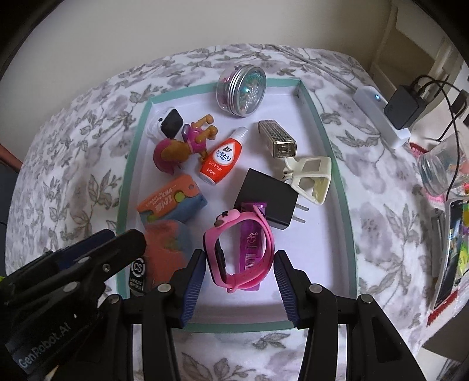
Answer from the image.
the pink watch @ column 249, row 278 width across (inches) = 1.8
the purple lighter @ column 251, row 237 depth (inches) = 5.5
d(the pink watch @ column 249, row 278, the purple lighter @ column 251, row 237) (inches) = 1.3
